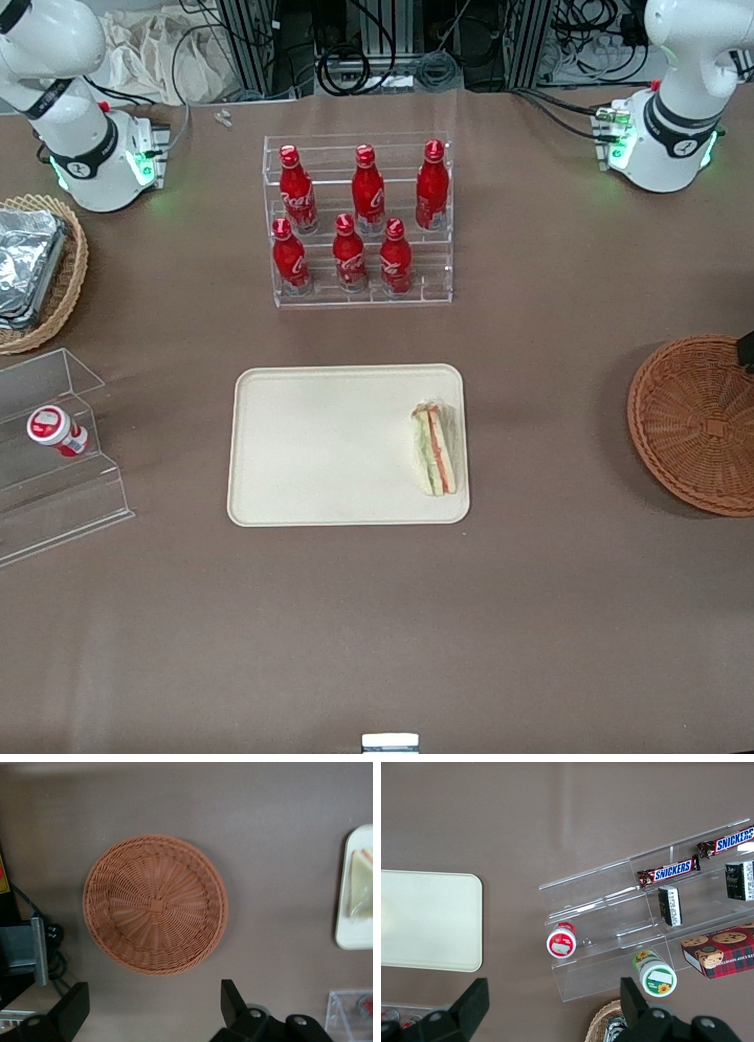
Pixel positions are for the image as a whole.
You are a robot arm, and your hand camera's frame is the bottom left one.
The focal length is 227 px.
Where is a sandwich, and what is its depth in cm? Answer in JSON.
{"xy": [360, 887], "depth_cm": 48.2}
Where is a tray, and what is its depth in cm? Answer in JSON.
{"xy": [344, 931], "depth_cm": 51.0}
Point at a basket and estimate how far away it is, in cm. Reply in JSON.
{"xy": [155, 903], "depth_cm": 49.8}
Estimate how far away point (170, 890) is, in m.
0.489
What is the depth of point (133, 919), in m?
0.508
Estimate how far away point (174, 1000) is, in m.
0.572
